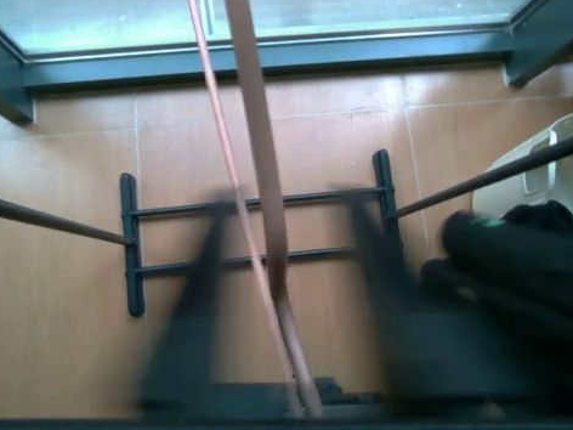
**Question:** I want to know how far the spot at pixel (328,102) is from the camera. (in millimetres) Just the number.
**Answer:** 1256

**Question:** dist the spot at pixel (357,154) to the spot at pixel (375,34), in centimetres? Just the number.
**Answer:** 38.6

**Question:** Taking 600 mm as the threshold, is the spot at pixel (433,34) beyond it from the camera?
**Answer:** yep

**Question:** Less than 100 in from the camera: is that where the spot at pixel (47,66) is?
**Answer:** yep

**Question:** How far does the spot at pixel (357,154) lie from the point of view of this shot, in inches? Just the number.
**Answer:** 48.6

